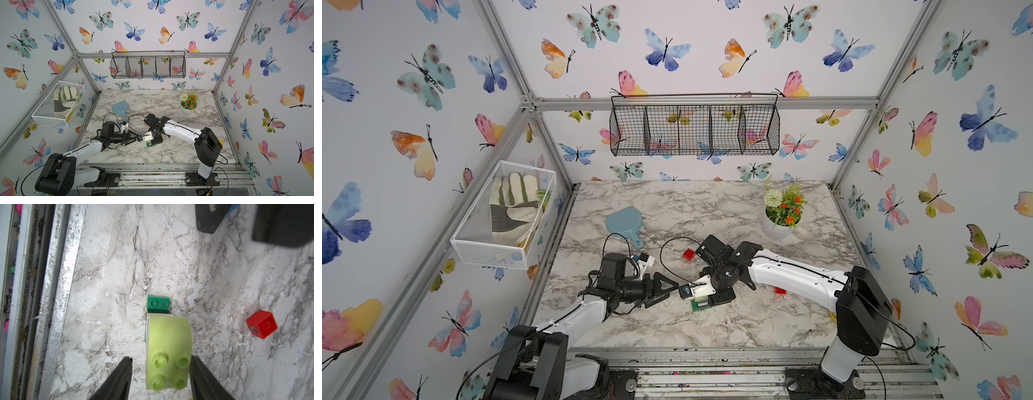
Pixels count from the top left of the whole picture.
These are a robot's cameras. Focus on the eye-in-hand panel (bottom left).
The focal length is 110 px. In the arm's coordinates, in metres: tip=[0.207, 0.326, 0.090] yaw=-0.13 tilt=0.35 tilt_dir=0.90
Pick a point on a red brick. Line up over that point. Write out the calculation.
Red brick: pixel (262, 324)
Going straight down, the gripper lands at: (158, 364)
Error right in the image ≈ 0.185 m
Error up in the image ≈ 0.002 m
Image right, in the arm's axes = (cos(yaw), sin(yaw)) = (cos(-0.13), sin(-0.13)) = (0.992, -0.130)
Image up, in the arm's axes = (-sin(yaw), cos(yaw)) = (0.130, 0.992)
Move = error right × image right + error up × image up = 0.185 × (0.992, -0.130) + 0.002 × (0.130, 0.992) = (0.184, -0.022) m
New position = tip + move = (0.207, 0.326) + (0.184, -0.022) = (0.391, 0.304) m
Distance to move = √(0.184² + (-0.022)²) = 0.185 m
Lined up before the move (within 0.02 m)? 0.185 ≥ 0.02, so no
